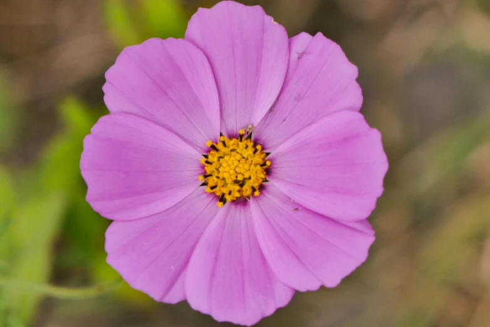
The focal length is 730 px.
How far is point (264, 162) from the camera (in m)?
0.165
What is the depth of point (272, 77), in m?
0.158
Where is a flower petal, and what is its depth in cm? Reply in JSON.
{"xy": [233, 272], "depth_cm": 15.8}
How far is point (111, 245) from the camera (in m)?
0.155
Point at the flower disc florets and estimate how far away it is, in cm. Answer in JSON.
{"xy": [234, 168], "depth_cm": 16.3}
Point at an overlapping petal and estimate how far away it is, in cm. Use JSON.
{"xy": [307, 242], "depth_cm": 15.8}
